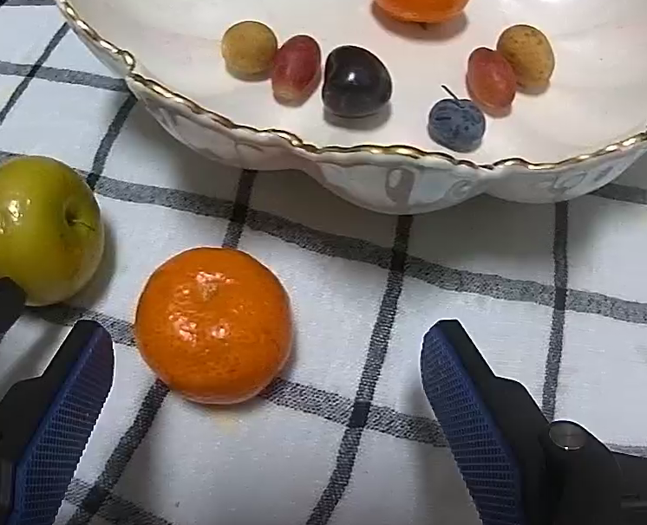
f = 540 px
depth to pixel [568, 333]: 16.9 cm
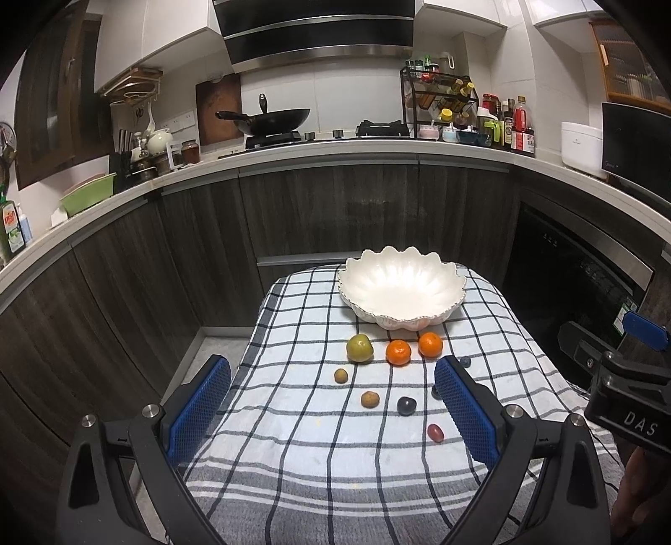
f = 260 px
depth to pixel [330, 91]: 102.3 cm
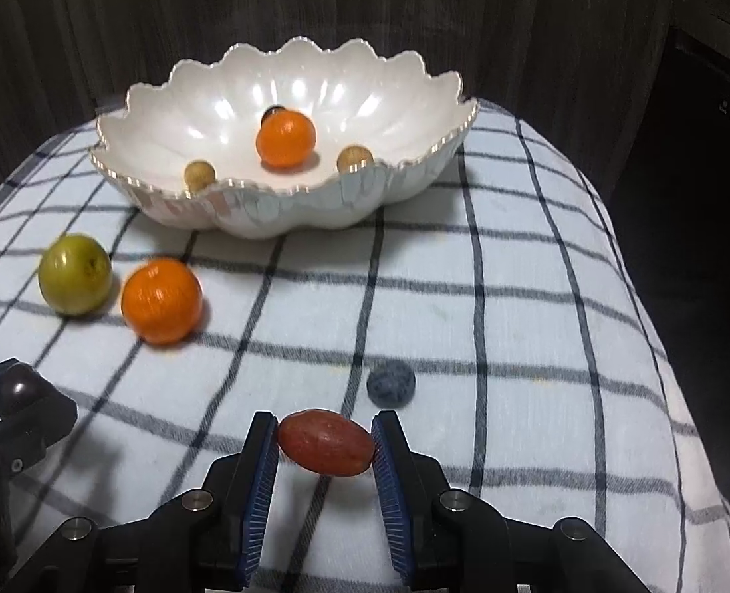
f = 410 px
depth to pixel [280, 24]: 51.9 cm
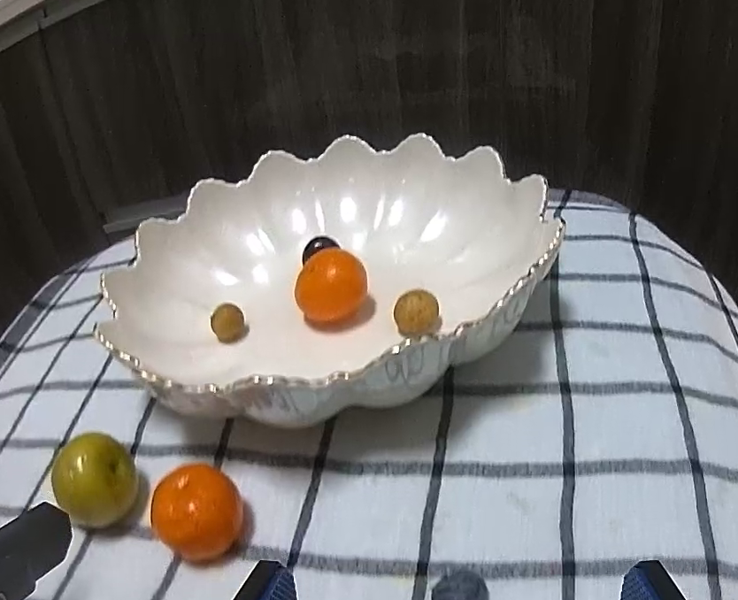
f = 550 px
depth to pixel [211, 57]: 61.7 cm
